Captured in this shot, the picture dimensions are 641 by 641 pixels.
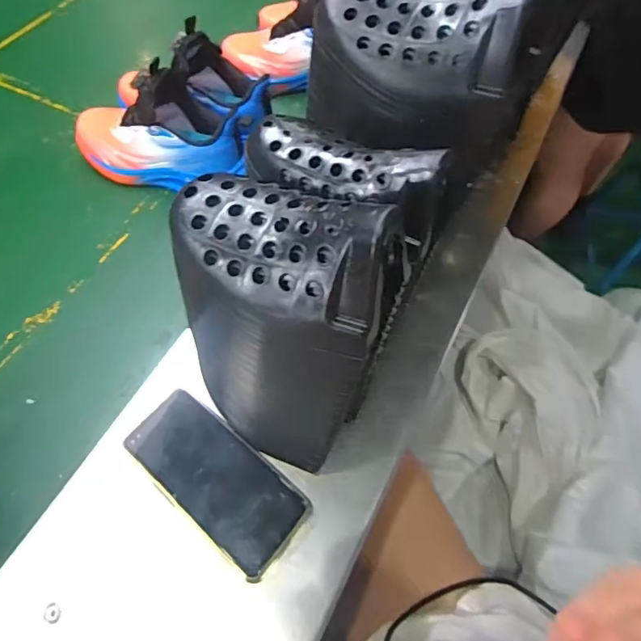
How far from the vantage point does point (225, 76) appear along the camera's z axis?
64.1cm

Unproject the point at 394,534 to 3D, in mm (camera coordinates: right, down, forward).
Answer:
(78, 232, 604)

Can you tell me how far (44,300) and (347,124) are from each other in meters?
0.397

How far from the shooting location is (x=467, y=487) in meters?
0.954

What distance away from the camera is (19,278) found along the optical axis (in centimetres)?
57.4

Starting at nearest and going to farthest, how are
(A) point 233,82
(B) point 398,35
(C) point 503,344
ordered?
1. (B) point 398,35
2. (A) point 233,82
3. (C) point 503,344

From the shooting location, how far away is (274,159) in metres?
0.328

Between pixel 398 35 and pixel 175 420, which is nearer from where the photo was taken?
pixel 398 35

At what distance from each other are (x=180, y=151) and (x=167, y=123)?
0.237 feet

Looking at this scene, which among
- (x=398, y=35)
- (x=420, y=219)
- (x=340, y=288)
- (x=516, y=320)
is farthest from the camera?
(x=516, y=320)

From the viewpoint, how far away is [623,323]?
3.558 ft

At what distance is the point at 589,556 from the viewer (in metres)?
0.740

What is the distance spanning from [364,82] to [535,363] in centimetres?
63.0

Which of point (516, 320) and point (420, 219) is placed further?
point (516, 320)

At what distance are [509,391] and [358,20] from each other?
683mm

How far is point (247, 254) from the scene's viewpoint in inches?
11.20

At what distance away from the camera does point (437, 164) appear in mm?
292

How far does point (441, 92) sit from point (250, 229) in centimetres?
17.7

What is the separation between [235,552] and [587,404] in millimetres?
697

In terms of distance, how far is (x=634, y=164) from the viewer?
121.9 cm

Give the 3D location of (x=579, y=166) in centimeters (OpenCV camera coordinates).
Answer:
(55.9, -34.9, 113.7)

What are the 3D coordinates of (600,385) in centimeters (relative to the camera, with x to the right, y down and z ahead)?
(50.6, 10.9, 99.8)

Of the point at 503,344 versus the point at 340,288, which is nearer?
the point at 340,288
